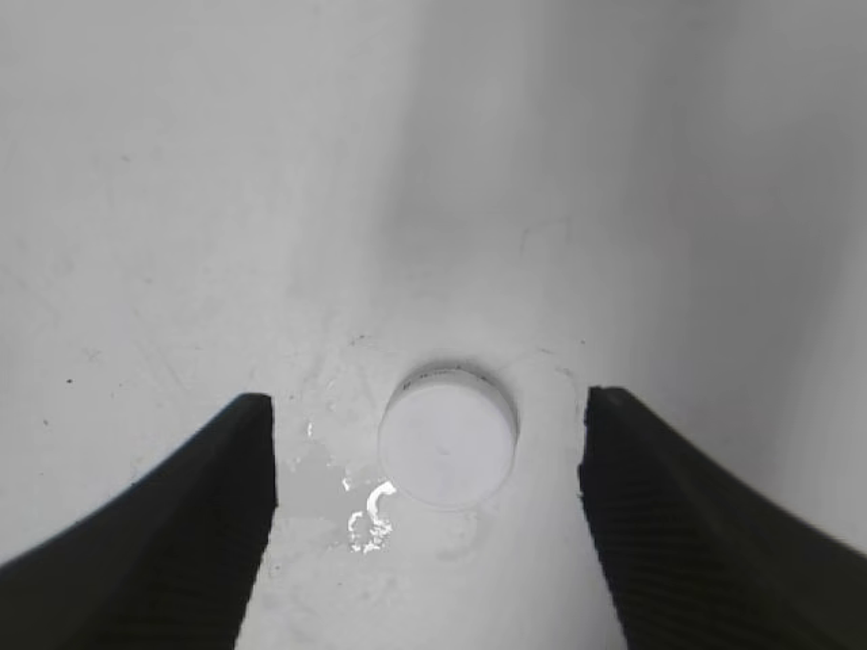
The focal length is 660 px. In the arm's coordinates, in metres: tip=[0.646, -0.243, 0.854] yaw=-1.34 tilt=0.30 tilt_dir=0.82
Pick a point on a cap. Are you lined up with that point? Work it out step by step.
Cap: pixel (447, 442)
Where the gripper would land: (466, 345)
Gap right in the picture ≈ -0.004 m
Gap up in the picture ≈ -0.023 m
Picture right, in the arm's axes = (cos(yaw), sin(yaw)) = (cos(-1.34), sin(-1.34)) = (0.229, -0.973)
Picture up, in the arm's axes = (-sin(yaw), cos(yaw)) = (0.973, 0.229)
Move = gap right * picture right + gap up * picture up = -0.004 * (0.229, -0.973) + (-0.023) * (0.973, 0.229) = (-0.023, -0.001) m
Target = tip + move = (0.646, -0.243) + (-0.023, -0.001) = (0.623, -0.244) m
Length of the move = sqrt((-0.023)^2 + (-0.001)^2) = 0.023 m
Lined up (within 0.02 m)? 0.023 >= 0.02, so no
